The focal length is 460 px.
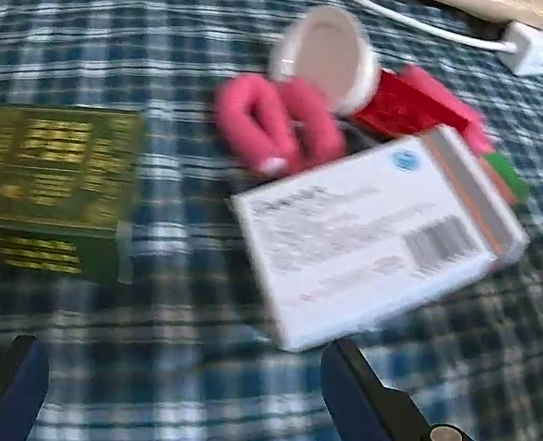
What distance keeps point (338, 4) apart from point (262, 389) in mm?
328

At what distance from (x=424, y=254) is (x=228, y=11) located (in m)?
0.24

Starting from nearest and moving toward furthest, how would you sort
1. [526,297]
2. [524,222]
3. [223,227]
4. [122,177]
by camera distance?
[122,177], [223,227], [526,297], [524,222]

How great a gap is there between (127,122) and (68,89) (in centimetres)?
7.7

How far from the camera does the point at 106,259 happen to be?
15.0cm

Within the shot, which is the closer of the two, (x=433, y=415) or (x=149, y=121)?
(x=433, y=415)

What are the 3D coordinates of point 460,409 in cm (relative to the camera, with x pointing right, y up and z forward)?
(8.3, -7.7, 17.3)

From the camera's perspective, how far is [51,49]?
240 millimetres

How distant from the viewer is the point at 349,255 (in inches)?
6.47

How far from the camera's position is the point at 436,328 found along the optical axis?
0.19 meters

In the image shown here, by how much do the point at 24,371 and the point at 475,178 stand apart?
6.71 inches

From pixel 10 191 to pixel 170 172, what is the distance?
7.9 centimetres

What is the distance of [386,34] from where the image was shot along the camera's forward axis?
1.160ft

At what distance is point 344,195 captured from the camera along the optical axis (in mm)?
178

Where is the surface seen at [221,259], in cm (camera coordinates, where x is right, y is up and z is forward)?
(-2.0, -1.6, 18.6)

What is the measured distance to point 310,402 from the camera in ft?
0.52

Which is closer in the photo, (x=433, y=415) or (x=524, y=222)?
(x=433, y=415)

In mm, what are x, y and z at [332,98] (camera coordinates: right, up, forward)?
(32, 61, 229)

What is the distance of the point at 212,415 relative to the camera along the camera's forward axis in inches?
5.74

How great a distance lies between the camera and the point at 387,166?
184 millimetres

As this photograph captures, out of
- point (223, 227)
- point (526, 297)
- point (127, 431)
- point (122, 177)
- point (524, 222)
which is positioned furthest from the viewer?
point (524, 222)

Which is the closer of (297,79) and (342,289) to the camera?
(342,289)

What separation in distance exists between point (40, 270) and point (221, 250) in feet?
0.24
